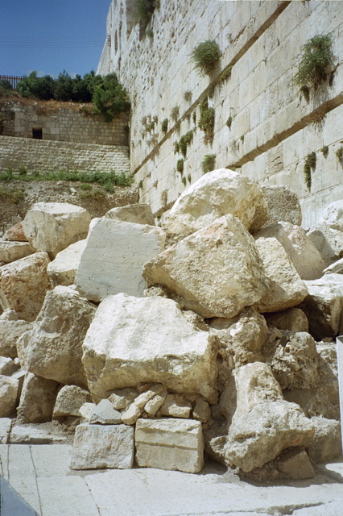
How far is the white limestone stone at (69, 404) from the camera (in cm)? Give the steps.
Edges: (55, 401), (91, 401)
True size ≈ 28.0 cm
Size in pixels = 91 - 55 = 36 px
Focal length ≈ 480 px
Depth = focal length * true size / size in pixels = 480 * 28.0 / 36 = 373.3 cm
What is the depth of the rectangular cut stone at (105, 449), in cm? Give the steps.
Edges: (71, 448), (134, 448)
True size ≈ 38.0 cm
Size in pixels = 134 - 71 = 63 px
Depth = focal length * true size / size in pixels = 480 * 38.0 / 63 = 289.5 cm
